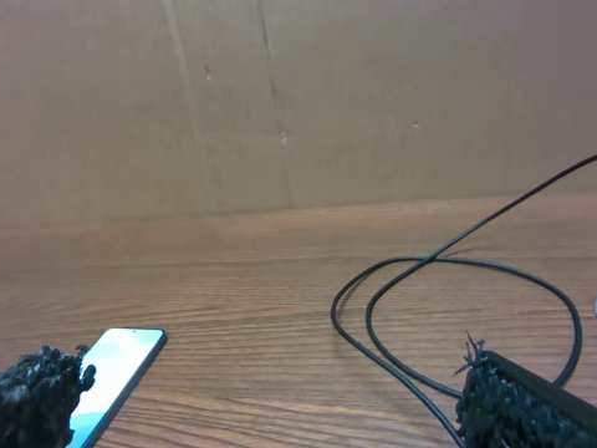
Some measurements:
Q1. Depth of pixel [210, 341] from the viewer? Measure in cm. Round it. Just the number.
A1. 40

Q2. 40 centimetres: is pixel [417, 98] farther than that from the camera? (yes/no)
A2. Yes.

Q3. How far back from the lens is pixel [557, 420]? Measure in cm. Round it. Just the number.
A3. 7

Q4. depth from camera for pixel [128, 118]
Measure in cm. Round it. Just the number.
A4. 65

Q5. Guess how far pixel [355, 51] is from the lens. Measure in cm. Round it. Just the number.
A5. 54

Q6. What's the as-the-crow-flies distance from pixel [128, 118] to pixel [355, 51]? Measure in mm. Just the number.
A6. 378

